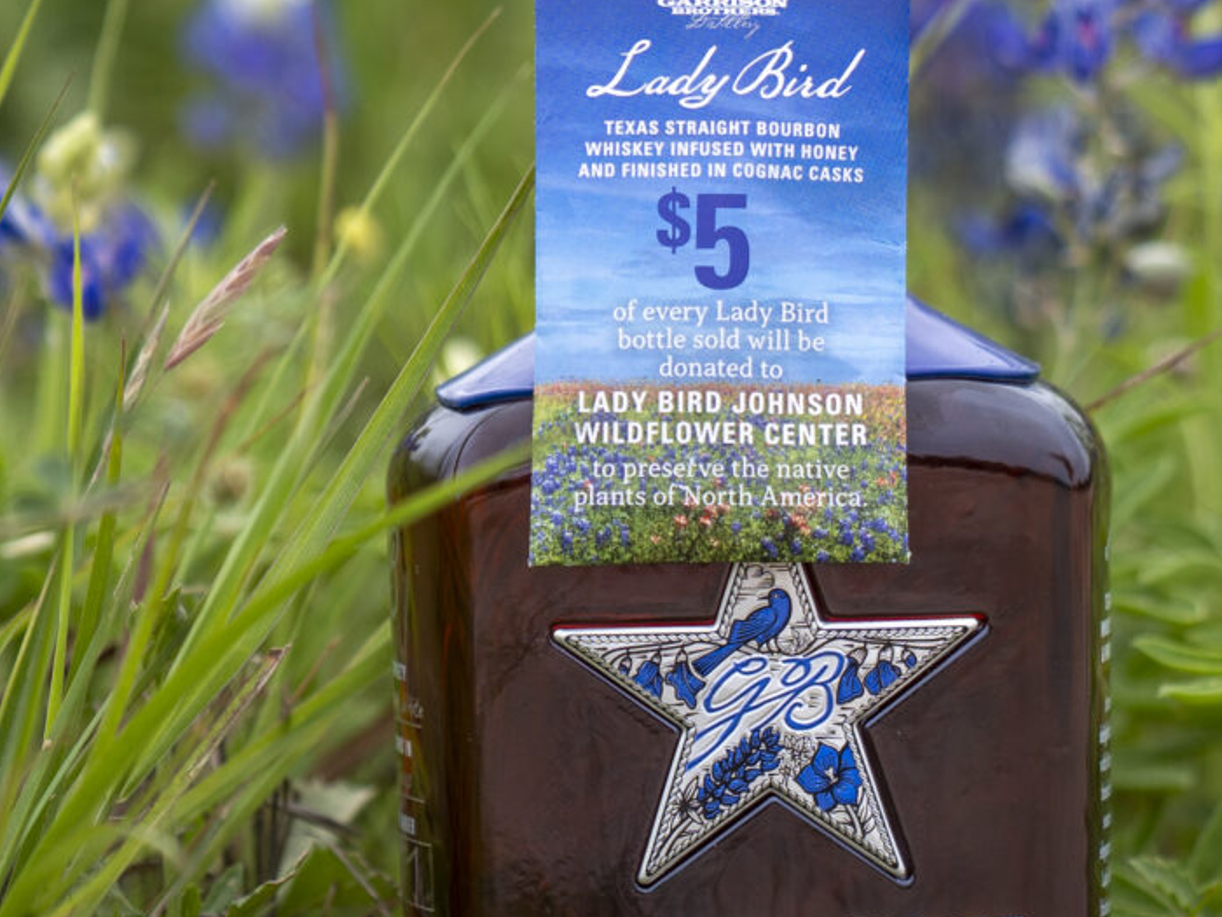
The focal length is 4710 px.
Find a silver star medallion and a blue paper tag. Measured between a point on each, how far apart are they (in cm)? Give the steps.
Silver star medallion: pixel (772, 708), depth: about 63.2 cm
Blue paper tag: pixel (718, 250), depth: about 63.4 cm
Offset across the image: about 6.2 cm
Depth offset = 63.4 - 63.2 = 0.2 cm
Distance = sqrt(offset across the image^2 + depth offset^2) = sqrt(6.2^2 + 0.2^2) = 6.2 cm
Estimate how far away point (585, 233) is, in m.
0.634
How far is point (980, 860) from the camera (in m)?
0.639
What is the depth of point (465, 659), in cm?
63.5
